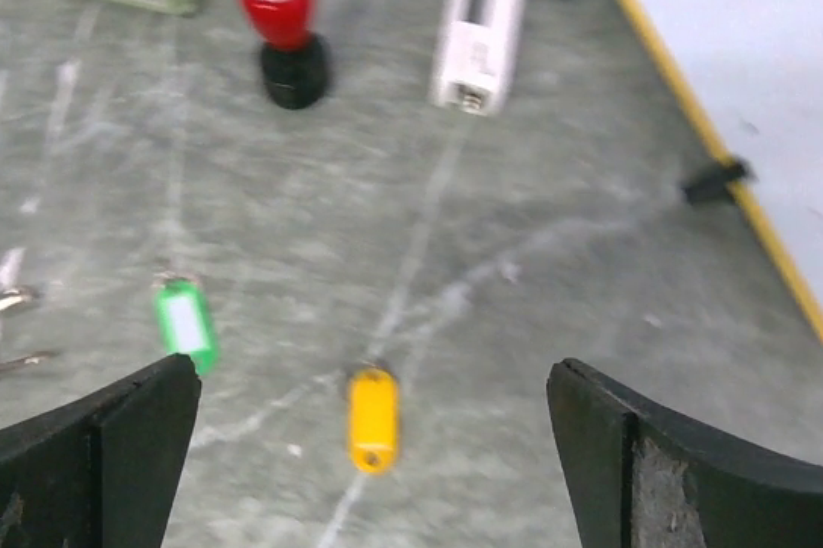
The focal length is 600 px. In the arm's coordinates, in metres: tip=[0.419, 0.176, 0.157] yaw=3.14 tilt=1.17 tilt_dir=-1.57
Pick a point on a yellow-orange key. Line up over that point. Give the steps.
Yellow-orange key: at (372, 386)
Spot straight below the gripper: (393, 418)
Error right in the image ≈ -0.010 m
Error up in the image ≈ 0.015 m
Image right, in the arm's axes = (cos(yaw), sin(yaw)) = (cos(3.14), sin(3.14)) = (-1.000, 0.002)
Image up, in the arm's axes = (-sin(yaw), cos(yaw)) = (-0.002, -1.000)
Move = error right × image right + error up × image up = -0.010 × (-1.000, 0.002) + 0.015 × (-0.002, -1.000) = (0.010, -0.015) m
New position = tip + move = (0.419, 0.176) + (0.010, -0.015) = (0.429, 0.161) m
Distance to move = √(0.010² + (-0.015)²) = 0.018 m
Already lined up (within 0.02 m)? 0.018 < 0.02, so yes
